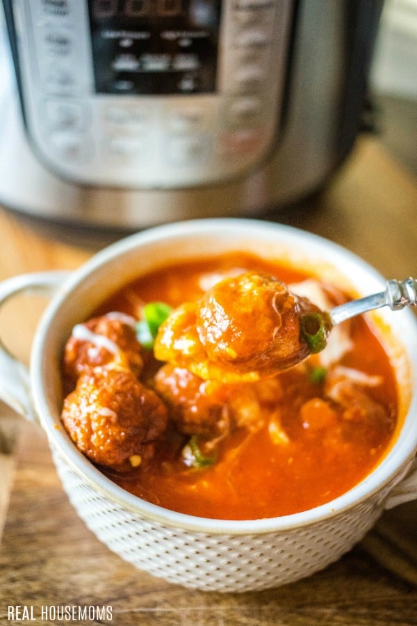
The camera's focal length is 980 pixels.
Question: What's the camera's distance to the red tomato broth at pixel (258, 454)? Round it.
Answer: 30 centimeters.

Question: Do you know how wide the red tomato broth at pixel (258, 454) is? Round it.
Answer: 9 centimeters.

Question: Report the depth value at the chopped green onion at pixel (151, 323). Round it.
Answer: 32 centimeters.

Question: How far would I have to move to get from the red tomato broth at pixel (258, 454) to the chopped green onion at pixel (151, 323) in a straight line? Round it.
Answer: 6 centimeters.

